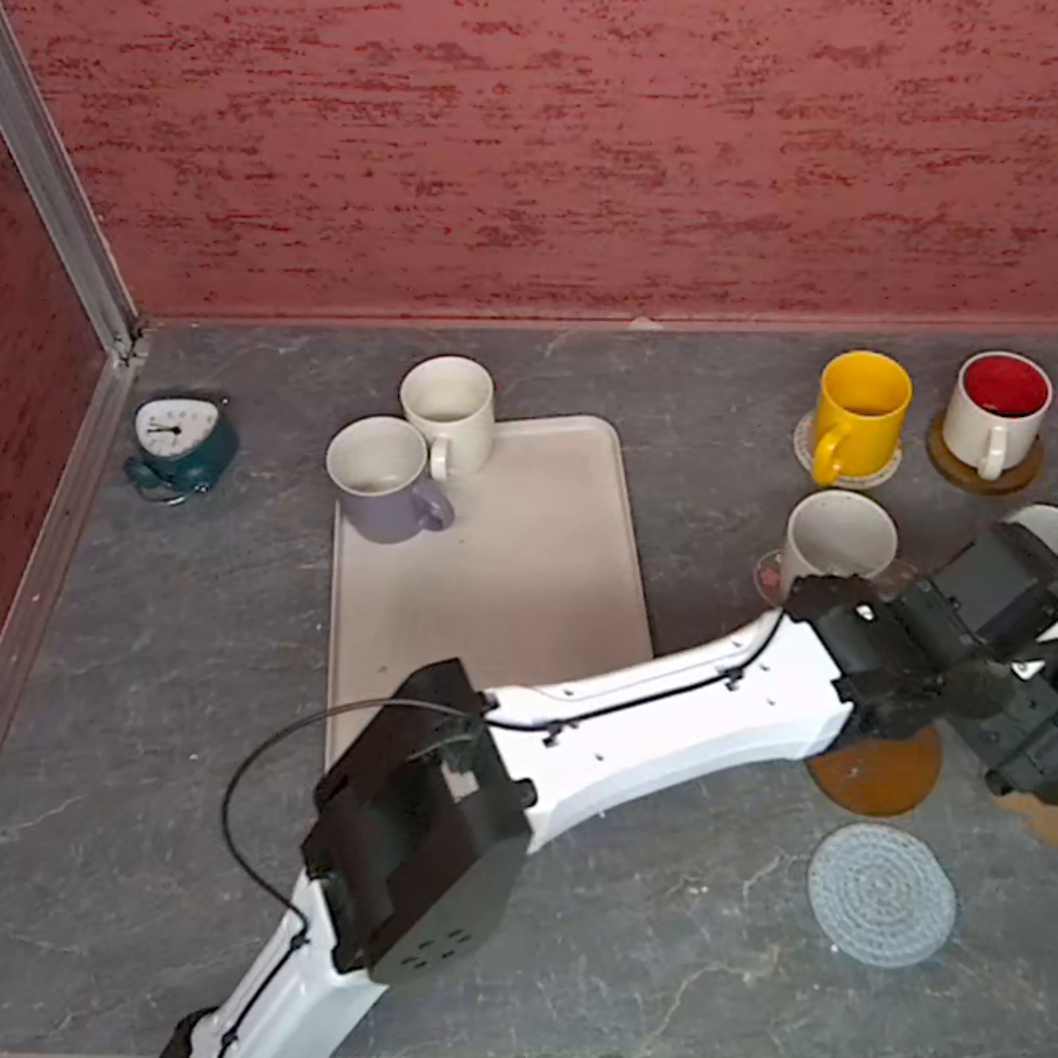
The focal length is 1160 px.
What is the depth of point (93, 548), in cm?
107.4
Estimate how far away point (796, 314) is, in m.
1.261
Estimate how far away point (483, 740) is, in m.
0.508
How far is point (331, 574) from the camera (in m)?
1.030
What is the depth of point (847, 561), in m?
1.044
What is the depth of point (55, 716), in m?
0.956
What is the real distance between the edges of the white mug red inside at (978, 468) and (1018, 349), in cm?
12.3
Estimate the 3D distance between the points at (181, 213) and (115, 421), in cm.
22.4
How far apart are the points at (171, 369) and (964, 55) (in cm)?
84.3
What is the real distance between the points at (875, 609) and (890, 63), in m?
0.591
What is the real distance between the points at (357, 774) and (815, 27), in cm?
73.6
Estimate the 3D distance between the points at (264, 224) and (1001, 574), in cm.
84.8
